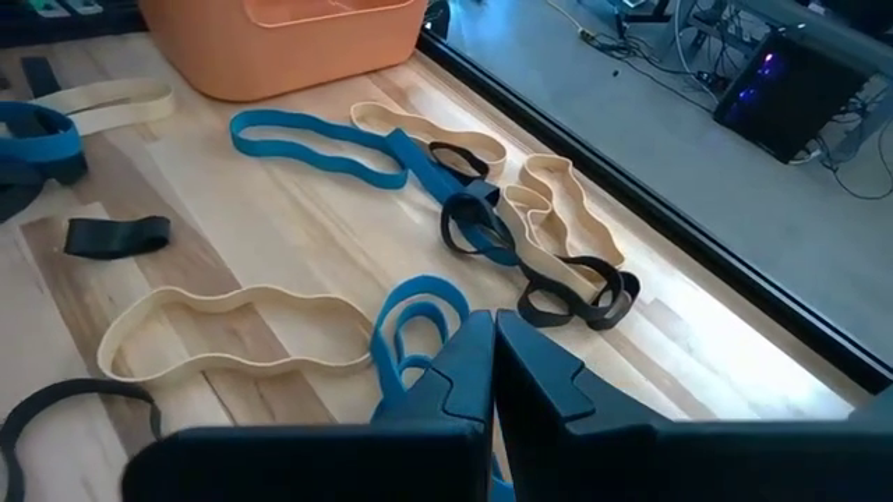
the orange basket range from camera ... 0.37 meters.
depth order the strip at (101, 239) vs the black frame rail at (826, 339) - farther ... The black frame rail.
